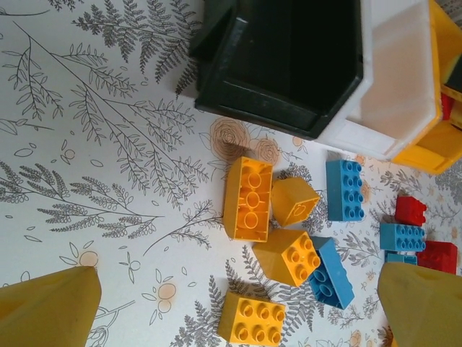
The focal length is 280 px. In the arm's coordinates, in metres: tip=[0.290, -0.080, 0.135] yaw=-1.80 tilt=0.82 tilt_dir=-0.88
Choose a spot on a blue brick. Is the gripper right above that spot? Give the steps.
Blue brick: pixel (400, 238)
Where the gripper would land: (142, 250)
Error right in the picture ~ 0.297 m
Error up in the picture ~ -0.003 m
Picture right, in the arm's axes = (cos(yaw), sin(yaw)) = (cos(-1.80), sin(-1.80)) = (-0.227, -0.974)
Picture up, in the arm's axes = (-sin(yaw), cos(yaw)) = (0.974, -0.227)
Move = error right * picture right + error up * picture up = 0.297 * (-0.227, -0.974) + (-0.003) * (0.974, -0.227) = (-0.070, -0.289) m
Target = tip + move = (0.290, -0.080) + (-0.070, -0.289) = (0.220, -0.369) m
Length of the move = sqrt((-0.070)**2 + (-0.289)**2) = 0.297 m
Lined up (within 0.02 m)? 0.297 >= 0.02, so no
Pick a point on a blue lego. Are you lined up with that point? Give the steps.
Blue lego: pixel (345, 199)
Where the gripper would land: (142, 250)
Error right in the picture ~ 0.195 m
Error up in the picture ~ 0.040 m
Picture right, in the arm's axes = (cos(yaw), sin(yaw)) = (cos(-1.80), sin(-1.80)) = (-0.227, -0.974)
Picture up, in the arm's axes = (-sin(yaw), cos(yaw)) = (0.974, -0.227)
Move = error right * picture right + error up * picture up = 0.195 * (-0.227, -0.974) + 0.040 * (0.974, -0.227) = (-0.005, -0.199) m
Target = tip + move = (0.290, -0.080) + (-0.005, -0.199) = (0.285, -0.279) m
Length of the move = sqrt((-0.005)**2 + (-0.199)**2) = 0.199 m
Lined up (within 0.02 m)? 0.199 >= 0.02, so no
